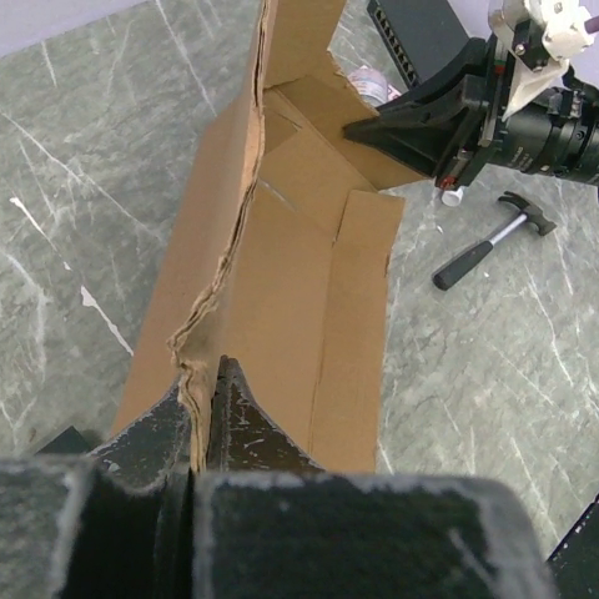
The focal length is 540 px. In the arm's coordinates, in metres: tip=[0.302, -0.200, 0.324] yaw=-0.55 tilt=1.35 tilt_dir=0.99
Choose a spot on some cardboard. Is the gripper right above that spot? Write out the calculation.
Cardboard: at (272, 283)
Where the gripper would land: (164, 497)
Gap right in the picture ≈ 0.075 m
Gap up in the picture ≈ 0.165 m
Picture right, in the arm's axes = (cos(yaw), sin(yaw)) = (cos(-0.55), sin(-0.55)) = (0.853, -0.523)
Picture up, in the arm's axes = (-sin(yaw), cos(yaw)) = (0.523, 0.853)
Move = gap right × picture right + gap up × picture up = 0.075 × (0.853, -0.523) + 0.165 × (0.523, 0.853) = (0.150, 0.102) m
Target = tip + move = (0.302, -0.200) + (0.150, 0.102) = (0.452, -0.098) m
Length of the move = √(0.150² + 0.102²) = 0.181 m
Lined up (within 0.02 m)? 0.181 ≥ 0.02, so no
